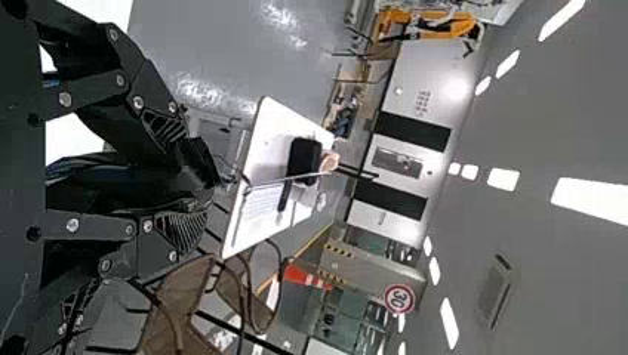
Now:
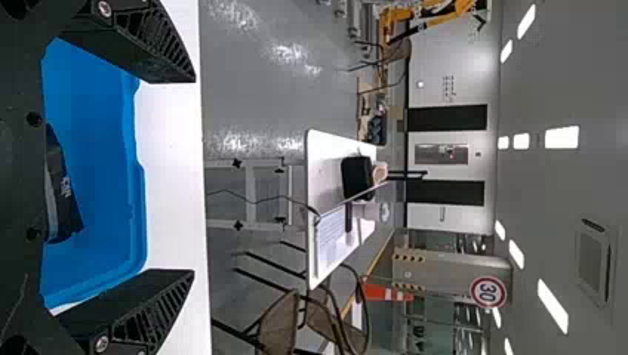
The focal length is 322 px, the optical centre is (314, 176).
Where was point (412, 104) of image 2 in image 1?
[385, 107]
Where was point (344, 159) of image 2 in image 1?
[296, 138]
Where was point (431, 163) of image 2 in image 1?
[386, 168]
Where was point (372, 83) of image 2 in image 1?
[352, 74]
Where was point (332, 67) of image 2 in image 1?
[317, 45]
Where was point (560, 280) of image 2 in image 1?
[462, 302]
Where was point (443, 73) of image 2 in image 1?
[422, 87]
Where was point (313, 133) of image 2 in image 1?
[269, 102]
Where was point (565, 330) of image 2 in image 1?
[452, 346]
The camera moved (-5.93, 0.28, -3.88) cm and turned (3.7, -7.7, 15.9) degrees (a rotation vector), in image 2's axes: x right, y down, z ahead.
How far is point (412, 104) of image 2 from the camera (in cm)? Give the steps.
Match in image 1: (385, 107)
Lens distortion: small
Corrected for the turn = (385, 107) rotated by (-3.7, 7.7, -15.9) degrees = (411, 103)
Disparity in x = 411 - 412 = -1 px, too small to triangulate
Estimated depth: about 893.2 cm
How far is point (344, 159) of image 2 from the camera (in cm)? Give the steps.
Match in image 1: (296, 138)
Lens distortion: small
Corrected for the turn = (296, 138) rotated by (-3.7, 7.7, -15.9) degrees = (332, 159)
Disparity in x = 332 - 344 = -12 px
Pixels from centre = 332 - 314 = 18 px
Depth = (focal length * move right - pixels from centre * move ahead) / disparity = (322 * (-5.93) - 18 * (-3.88)) / (-12) = (-1909.46 - (-69.84)) / (-12) = -1839.62 / (-12) = 153.3 cm
